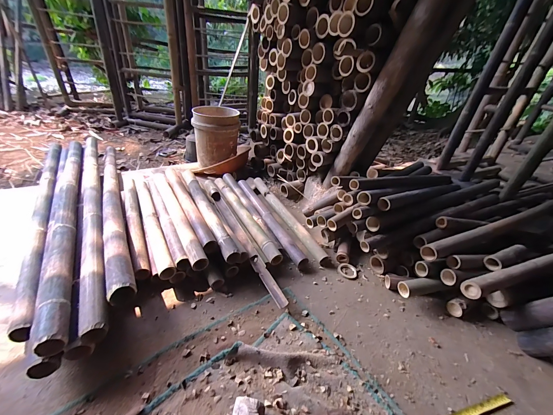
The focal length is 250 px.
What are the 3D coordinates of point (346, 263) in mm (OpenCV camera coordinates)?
(284, 228, 1044)

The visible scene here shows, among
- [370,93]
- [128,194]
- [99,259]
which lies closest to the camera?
[99,259]

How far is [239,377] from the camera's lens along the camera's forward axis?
654mm

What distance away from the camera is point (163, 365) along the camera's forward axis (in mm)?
655

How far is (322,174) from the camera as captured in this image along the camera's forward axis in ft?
4.392

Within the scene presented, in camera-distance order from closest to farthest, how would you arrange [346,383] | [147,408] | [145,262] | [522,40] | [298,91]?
[147,408] → [346,383] → [145,262] → [298,91] → [522,40]

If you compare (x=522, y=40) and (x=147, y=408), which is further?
(x=522, y=40)

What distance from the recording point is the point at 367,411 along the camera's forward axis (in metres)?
0.628

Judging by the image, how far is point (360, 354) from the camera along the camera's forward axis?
74.6 centimetres

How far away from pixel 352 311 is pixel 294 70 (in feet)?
3.593

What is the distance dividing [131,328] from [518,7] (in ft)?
7.279

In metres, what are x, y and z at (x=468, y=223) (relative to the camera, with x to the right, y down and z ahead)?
(0.755, 0.061, 1.017)

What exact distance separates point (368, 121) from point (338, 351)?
34.15 inches

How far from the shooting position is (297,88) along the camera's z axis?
1.326 metres

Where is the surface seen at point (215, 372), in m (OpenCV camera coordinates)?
(-0.161, 0.433, 0.659)

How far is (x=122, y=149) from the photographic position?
2123mm

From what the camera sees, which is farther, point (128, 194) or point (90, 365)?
point (128, 194)

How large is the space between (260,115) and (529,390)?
5.206 feet

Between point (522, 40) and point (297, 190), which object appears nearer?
point (297, 190)

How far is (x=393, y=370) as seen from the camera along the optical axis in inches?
28.45

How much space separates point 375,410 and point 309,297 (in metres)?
0.345

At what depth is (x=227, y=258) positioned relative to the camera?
84.3 centimetres

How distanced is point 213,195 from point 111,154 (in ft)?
3.078
